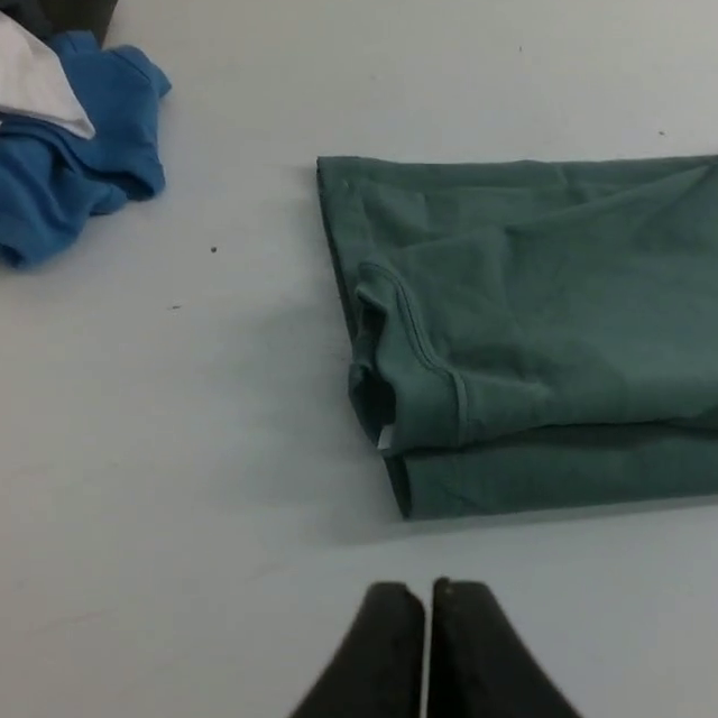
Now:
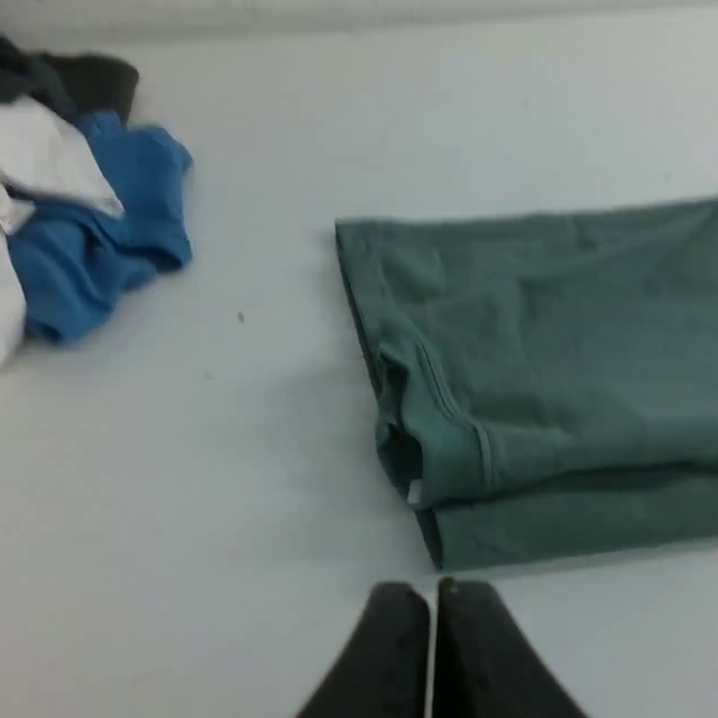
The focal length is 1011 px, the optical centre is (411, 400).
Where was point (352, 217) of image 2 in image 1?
[335, 155]
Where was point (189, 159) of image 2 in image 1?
[166, 84]
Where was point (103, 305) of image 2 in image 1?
[69, 230]
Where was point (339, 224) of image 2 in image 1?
[321, 162]
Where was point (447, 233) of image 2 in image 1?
[431, 177]
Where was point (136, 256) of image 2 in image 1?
[105, 181]
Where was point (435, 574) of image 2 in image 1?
[403, 524]
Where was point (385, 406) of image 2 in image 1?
[359, 349]
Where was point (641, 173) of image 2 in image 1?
[634, 127]
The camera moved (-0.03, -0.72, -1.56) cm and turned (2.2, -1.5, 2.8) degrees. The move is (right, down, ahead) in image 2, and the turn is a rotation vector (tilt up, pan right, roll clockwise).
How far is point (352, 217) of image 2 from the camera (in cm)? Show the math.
Match in image 1: (335, 155)
Lens distortion: small
Without the rotation = (335, 155) rotated by (-2.2, 1.5, -2.8) degrees = (351, 199)
Disparity in y = 199 − 217 = -18 px
Pixels from centre = 199 − 400 = -201 px
Depth = (focal length × move down − pixels from centre × move ahead) ÷ disparity = (1011 × (-0.72) − (-201) × (-1.56)) ÷ (-18) = (-727.92 − 313.56) ÷ (-18) = -1041.48 ÷ (-18) = 57.9 cm
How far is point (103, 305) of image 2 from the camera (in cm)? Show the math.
Match in image 1: (69, 230)
Lens distortion: small
Without the rotation = (69, 230) rotated by (-2.2, 1.5, -2.8) degrees = (93, 287)
Disparity in y = 287 − 305 = -18 px
Pixels from centre = 287 − 400 = -113 px
Depth = (focal length × move down − pixels from centre × move ahead) ÷ disparity = (1011 × (-0.72) − (-113) × (-1.56)) ÷ (-18) = (-727.92 − 176.28) ÷ (-18) = -904.2 ÷ (-18) = 50.2 cm
